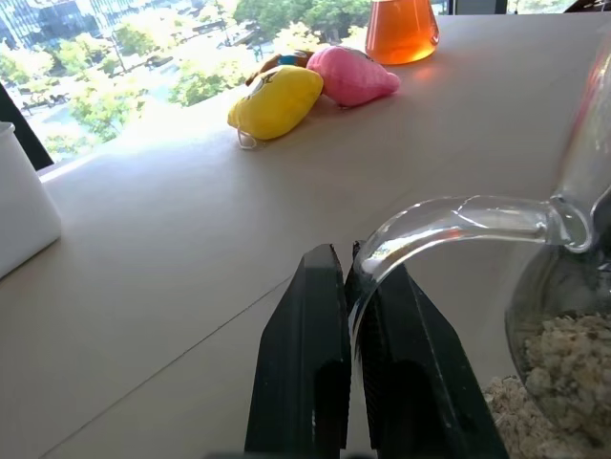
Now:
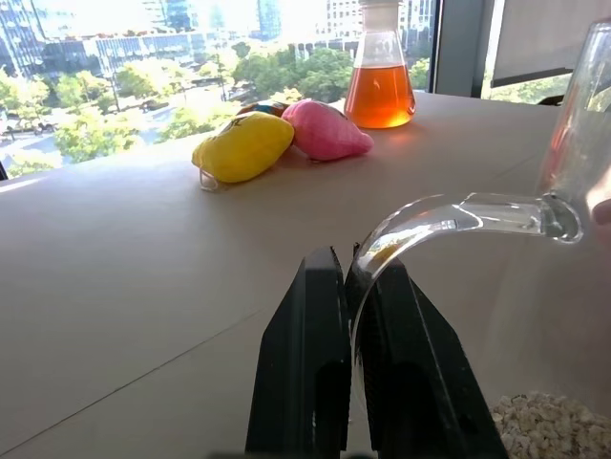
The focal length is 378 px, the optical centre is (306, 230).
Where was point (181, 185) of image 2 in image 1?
[222, 147]
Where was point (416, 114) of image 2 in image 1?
[440, 43]
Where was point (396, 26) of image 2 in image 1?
out of view
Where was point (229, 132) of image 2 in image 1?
[262, 90]
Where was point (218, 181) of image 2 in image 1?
[256, 139]
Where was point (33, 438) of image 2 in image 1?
[172, 378]
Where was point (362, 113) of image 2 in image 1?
[384, 50]
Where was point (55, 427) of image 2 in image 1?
[186, 369]
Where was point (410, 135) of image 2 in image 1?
[434, 67]
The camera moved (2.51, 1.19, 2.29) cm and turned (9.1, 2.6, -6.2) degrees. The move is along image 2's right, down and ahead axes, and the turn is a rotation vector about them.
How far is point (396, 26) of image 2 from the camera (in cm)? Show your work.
Match in image 1: out of view, so can't triangulate
Depth ≈ 48.1 cm
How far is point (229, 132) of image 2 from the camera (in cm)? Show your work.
Match in image 1: (262, 90)
Lens distortion: small
Corrected for the turn = (262, 90) rotated by (-9.1, -2.6, 6.2) degrees = (259, 150)
Parallax in x = 259 − 229 = 30 px
Pixels from centre = 259 − 306 = -47 px
Depth = (focal length × move right − pixels from centre × move ahead) ÷ parallax = (378 × 2.51 − (-47) × 2.29) ÷ 30 = (948.78 − (-107.63)) ÷ 30 = 1056.41 ÷ 30 = 35.2 cm
